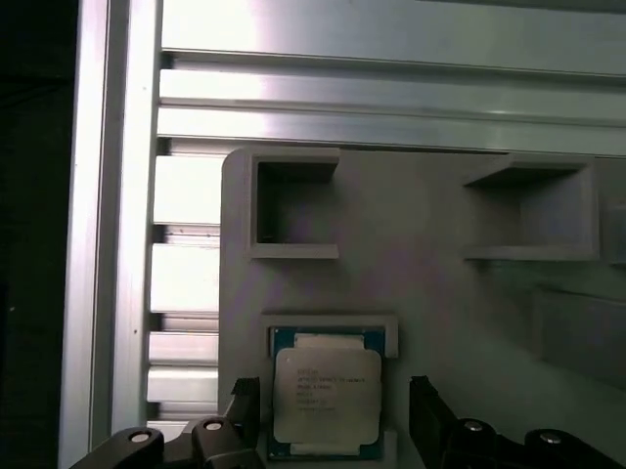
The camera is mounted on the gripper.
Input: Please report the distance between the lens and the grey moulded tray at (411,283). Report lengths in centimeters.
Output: 17.4 cm
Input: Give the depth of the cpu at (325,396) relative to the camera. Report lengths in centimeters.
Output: 15.4 cm
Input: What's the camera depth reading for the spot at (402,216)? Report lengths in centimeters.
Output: 17.4 cm
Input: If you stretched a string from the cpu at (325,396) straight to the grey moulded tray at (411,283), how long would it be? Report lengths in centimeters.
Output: 6.1 cm
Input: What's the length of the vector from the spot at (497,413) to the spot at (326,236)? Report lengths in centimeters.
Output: 11.2 cm
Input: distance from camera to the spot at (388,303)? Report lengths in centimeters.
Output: 17.3 cm
